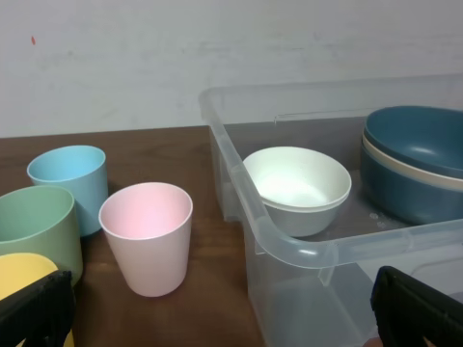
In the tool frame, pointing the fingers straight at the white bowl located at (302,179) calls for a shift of 10.6 centimetres right and 10.6 centimetres down.
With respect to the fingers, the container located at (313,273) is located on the right.
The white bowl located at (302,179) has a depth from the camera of 39.0 centimetres.
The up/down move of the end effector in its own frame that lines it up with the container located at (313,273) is 4.2 centimetres down.
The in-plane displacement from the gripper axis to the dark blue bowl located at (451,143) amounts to 28.7 centimetres right and 6.1 centimetres down.
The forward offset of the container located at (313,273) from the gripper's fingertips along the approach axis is 4.8 centimetres.
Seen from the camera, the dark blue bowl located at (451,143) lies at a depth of 37.9 centimetres.
